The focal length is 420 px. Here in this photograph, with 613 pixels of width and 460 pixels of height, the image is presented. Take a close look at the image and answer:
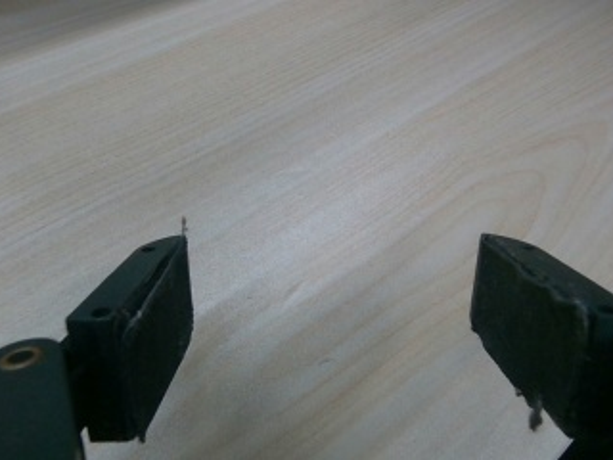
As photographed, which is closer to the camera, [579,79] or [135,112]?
[135,112]

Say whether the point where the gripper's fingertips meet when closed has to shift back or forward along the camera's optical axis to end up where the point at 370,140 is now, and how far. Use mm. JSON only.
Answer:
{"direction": "forward", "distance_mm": 39}

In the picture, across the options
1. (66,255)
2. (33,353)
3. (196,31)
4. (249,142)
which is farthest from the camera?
(196,31)

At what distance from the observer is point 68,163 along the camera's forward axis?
0.136 meters

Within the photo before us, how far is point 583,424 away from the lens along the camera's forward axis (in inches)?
2.55

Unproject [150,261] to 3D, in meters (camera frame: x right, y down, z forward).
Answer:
(-0.030, 0.006, 0.081)

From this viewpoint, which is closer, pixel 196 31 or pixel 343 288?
pixel 343 288

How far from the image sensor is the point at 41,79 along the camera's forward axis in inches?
5.90

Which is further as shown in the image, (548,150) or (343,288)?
(548,150)

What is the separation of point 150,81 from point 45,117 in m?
0.038

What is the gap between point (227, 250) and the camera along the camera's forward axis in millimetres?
129

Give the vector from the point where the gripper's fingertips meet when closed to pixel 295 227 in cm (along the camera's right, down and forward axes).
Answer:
(-1.2, -0.8, 2.1)

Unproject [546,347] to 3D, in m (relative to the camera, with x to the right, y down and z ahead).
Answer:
(0.041, 0.020, 0.070)

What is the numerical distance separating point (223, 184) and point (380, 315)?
66mm

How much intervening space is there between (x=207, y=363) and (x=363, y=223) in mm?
65

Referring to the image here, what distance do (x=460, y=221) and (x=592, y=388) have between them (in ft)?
0.275

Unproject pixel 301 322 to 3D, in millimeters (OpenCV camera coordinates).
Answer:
(-1, 27, 122)

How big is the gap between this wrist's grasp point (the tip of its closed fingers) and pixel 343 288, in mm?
18

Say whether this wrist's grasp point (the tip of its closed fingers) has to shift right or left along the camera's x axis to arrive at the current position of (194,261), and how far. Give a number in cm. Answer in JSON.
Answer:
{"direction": "left", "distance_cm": 4.2}

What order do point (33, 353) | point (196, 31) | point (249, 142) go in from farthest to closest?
point (196, 31) → point (249, 142) → point (33, 353)

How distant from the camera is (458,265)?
0.135 metres

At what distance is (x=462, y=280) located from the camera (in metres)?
0.133

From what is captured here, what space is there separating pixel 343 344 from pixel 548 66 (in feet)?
0.493

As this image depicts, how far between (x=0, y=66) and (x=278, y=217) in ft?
0.390

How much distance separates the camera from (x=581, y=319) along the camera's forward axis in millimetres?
63

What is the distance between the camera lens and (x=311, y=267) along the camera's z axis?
0.130 meters

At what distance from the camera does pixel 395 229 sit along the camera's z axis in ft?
0.453
